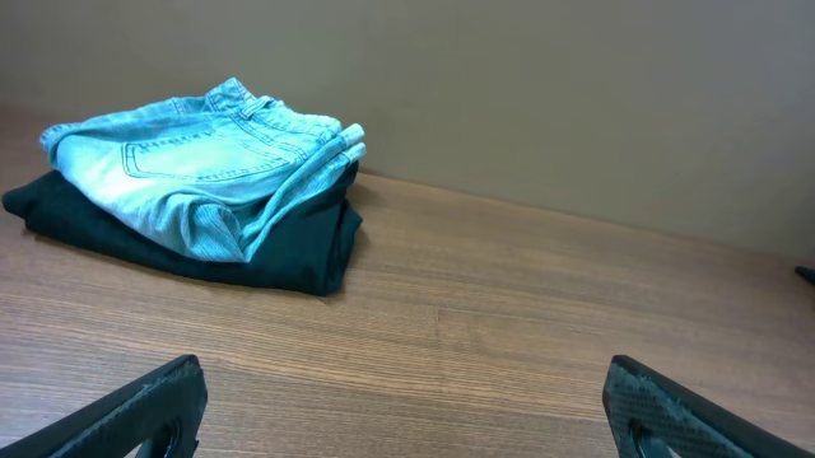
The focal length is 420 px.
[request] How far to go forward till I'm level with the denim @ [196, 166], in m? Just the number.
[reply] 0.306
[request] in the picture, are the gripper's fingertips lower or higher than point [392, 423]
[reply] higher
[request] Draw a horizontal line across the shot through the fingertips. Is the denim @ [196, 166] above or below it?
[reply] above
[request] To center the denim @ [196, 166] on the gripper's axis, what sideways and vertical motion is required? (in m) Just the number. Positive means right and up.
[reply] -0.201, -0.045
